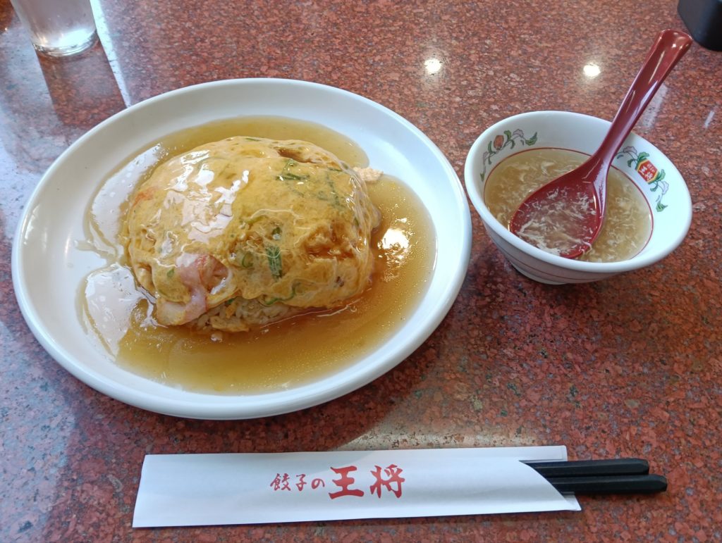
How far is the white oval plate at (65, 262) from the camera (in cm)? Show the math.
Edge pixels: (11, 244), (472, 241)
True size parallel to the image plane ≈ 26.0 cm
Size in pixels = √((472 - 11)² + (244 - 241)²) = 461 px
Focal length ≈ 560 px
Distance = focal length × true size / size in pixels = 560 × 26.0 / 461 = 31.6 cm
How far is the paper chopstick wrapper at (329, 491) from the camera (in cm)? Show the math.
Edge pixels: (134, 510), (574, 496)
True size parallel to the image plane ≈ 19.3 cm
Size in pixels = √((574 - 134)² + (510 - 496)²) = 440 px
Distance = focal length × true size / size in pixels = 560 × 19.3 / 440 = 24.6 cm
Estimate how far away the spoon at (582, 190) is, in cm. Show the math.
Edge pixels: (692, 40), (527, 242)
True size parallel to the image plane ≈ 14.7 cm
Size in pixels = √((692 - 527)² + (242 - 40)²) = 261 px
Distance = focal length × true size / size in pixels = 560 × 14.7 / 261 = 31.5 cm
